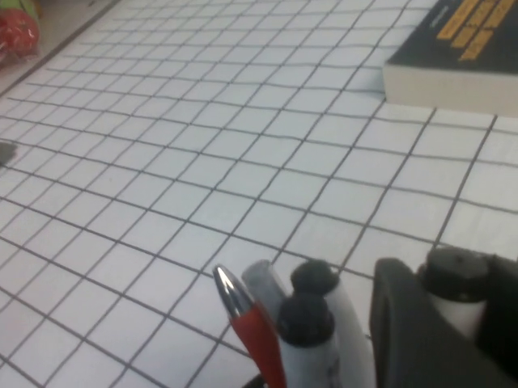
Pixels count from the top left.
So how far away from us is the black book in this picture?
I'd estimate 40.5 centimetres.
